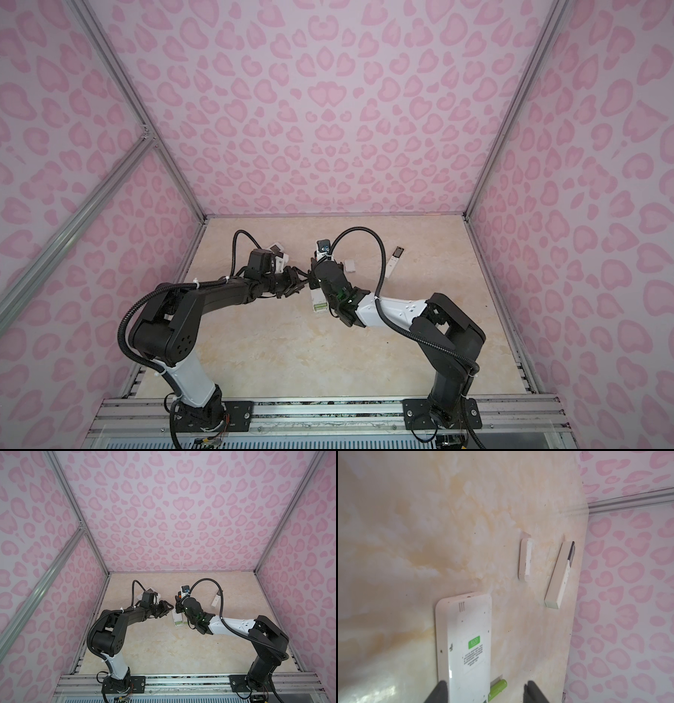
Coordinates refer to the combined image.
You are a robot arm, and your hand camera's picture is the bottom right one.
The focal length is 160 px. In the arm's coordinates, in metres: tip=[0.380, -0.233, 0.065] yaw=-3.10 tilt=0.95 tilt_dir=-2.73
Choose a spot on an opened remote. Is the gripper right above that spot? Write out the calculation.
Opened remote: pixel (464, 653)
Spot straight below the gripper: (426, 658)
Gap right in the picture ~ 0.025 m
Gap up in the picture ~ -0.001 m
Picture right, in the arm's axes = (cos(yaw), sin(yaw)) = (cos(-3.10), sin(-3.10)) = (-0.999, -0.042)
Picture up, in the arm's axes = (-sin(yaw), cos(yaw)) = (0.042, -0.999)
Move = gap right * picture right + gap up * picture up = 0.025 * (-0.999, -0.042) + (-0.001) * (0.042, -0.999) = (-0.025, 0.000) m
Goal = tip + move = (0.380, -0.233) + (-0.025, 0.000) = (0.355, -0.233) m
Distance to move = sqrt((-0.025)**2 + 0.000**2) = 0.025 m
Lined up (within 0.02 m)? 0.025 >= 0.02, so no
